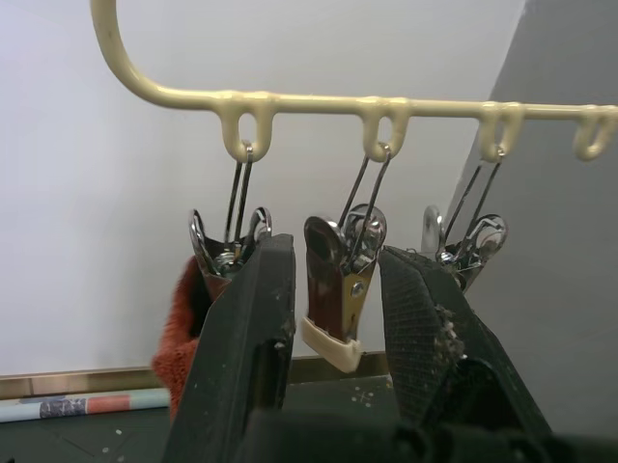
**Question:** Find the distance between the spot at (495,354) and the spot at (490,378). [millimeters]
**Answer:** ~4 mm.

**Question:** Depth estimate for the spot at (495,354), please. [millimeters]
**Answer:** ~64 mm.

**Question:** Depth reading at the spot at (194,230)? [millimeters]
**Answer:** ~148 mm.

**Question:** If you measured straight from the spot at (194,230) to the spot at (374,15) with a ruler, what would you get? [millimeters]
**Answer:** ~542 mm.

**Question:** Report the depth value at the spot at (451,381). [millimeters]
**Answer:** ~63 mm.

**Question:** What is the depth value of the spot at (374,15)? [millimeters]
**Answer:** ~560 mm.

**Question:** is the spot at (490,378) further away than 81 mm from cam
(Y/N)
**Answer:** N.

